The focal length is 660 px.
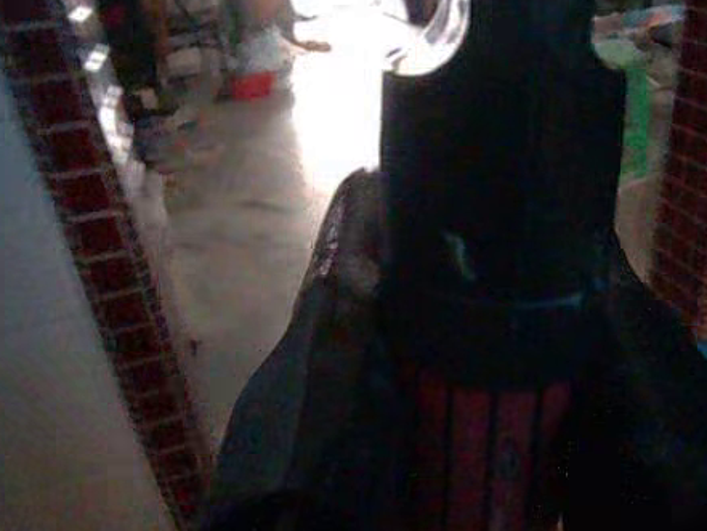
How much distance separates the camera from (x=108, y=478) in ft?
2.910

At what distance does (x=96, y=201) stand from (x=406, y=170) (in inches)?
27.01

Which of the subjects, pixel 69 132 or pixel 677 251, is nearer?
pixel 69 132

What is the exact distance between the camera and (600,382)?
0.064 m

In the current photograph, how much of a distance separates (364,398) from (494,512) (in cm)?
2.2

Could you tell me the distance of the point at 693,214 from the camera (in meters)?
1.026

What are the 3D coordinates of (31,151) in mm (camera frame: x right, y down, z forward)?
(-309, -111, 658)

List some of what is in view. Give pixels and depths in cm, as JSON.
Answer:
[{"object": "handle", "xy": [483, 480], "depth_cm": 6.9}]

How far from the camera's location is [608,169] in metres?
0.059

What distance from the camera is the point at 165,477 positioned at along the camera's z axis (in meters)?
0.898

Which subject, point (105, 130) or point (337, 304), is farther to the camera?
point (105, 130)

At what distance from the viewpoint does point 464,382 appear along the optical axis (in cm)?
6.4

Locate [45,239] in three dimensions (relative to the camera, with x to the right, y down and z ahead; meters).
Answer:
(-0.315, -0.028, 0.707)

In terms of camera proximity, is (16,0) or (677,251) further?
(677,251)

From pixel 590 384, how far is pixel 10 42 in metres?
0.666

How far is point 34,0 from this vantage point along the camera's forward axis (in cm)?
58.9

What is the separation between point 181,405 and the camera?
0.845 metres
